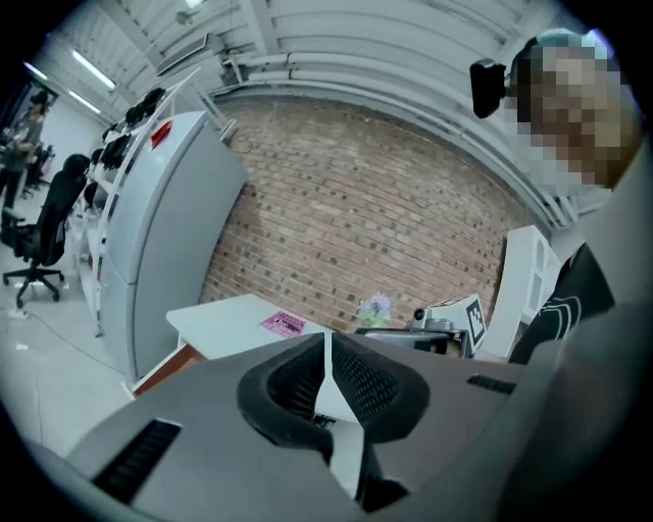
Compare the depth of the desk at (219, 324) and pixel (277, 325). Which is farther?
pixel (277, 325)
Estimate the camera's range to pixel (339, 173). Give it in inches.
41.2 in
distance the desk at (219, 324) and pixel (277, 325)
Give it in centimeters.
24.9 cm
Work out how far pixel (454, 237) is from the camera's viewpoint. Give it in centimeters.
97.4 cm
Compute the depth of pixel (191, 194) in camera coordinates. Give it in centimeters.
63.1 cm
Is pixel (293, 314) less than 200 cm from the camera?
yes
